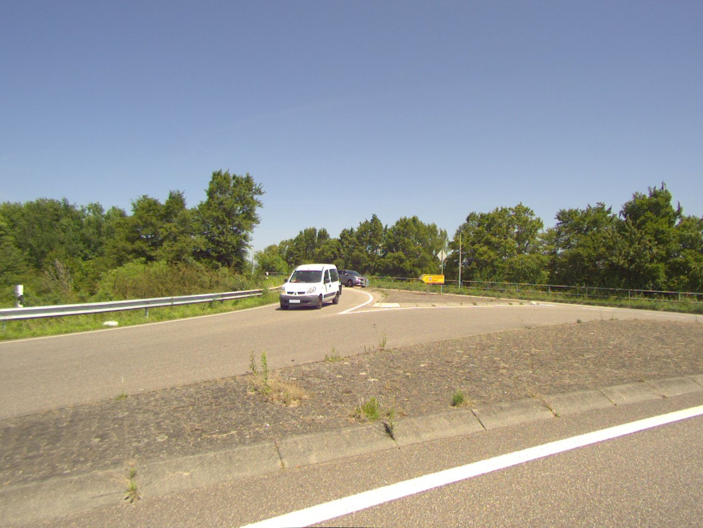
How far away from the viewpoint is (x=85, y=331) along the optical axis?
10700 mm

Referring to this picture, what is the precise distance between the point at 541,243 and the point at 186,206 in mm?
32805

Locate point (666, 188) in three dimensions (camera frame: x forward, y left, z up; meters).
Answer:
(35.62, -25.14, 5.76)

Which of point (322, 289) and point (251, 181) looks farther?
point (251, 181)

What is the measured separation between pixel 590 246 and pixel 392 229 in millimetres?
24907

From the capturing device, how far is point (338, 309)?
50.2 feet

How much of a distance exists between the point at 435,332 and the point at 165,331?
6299 millimetres

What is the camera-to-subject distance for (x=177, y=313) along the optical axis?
580 inches

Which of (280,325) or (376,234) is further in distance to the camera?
(376,234)

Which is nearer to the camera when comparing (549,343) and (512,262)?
(549,343)

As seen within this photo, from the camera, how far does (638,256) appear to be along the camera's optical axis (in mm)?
33570

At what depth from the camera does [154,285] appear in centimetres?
1917

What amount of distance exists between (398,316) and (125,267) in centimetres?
2414

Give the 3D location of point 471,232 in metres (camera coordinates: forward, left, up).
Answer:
(47.22, -12.90, 3.30)

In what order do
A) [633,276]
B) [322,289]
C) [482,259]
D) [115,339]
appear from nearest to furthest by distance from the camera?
[115,339], [322,289], [633,276], [482,259]

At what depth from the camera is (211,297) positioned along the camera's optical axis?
17.1 metres

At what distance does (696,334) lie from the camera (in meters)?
10.3

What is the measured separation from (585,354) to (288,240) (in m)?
72.6

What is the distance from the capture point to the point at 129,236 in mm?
34490

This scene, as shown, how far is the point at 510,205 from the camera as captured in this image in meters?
45.9

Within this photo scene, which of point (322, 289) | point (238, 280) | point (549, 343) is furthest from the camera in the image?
point (238, 280)

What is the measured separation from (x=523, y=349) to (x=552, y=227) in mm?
38233

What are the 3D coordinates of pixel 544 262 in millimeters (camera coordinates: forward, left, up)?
(42916, -18795, 84)
